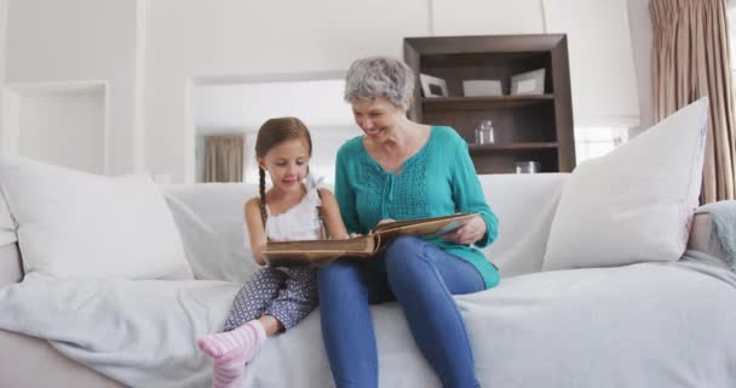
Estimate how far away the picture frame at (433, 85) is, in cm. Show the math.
Endpoints: (420, 85), (446, 85)
Real size: about 17.1 cm
Size in the image = 446 - 420 = 26 px
Focal length: about 520 px
Distance = focal length * real size / size in the image = 520 * 17.1 / 26 = 342.0 cm
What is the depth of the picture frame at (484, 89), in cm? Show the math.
Endpoints: (462, 88), (502, 88)
Real size: about 26.5 cm
Size in the image = 502 - 462 = 40 px
Distance = focal length * real size / size in the image = 520 * 26.5 / 40 = 344.5 cm
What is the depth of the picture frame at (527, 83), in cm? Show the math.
Endpoints: (510, 82), (544, 82)
Real size: about 23.0 cm
Size in the image = 544 - 510 = 34 px
Distance = focal length * real size / size in the image = 520 * 23.0 / 34 = 351.8 cm
